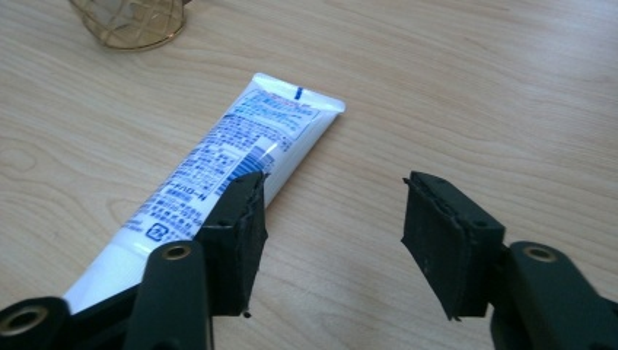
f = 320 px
Determine whether pixel (196, 261) or pixel (493, 83) is closer to the camera.
Pixel (196, 261).
Distance of pixel (64, 26) from camera < 40 centimeters? Answer yes or no.
Yes.
How far back from the lens is pixel (404, 118)? Roughly is fine.
Approx. 19 centimeters.
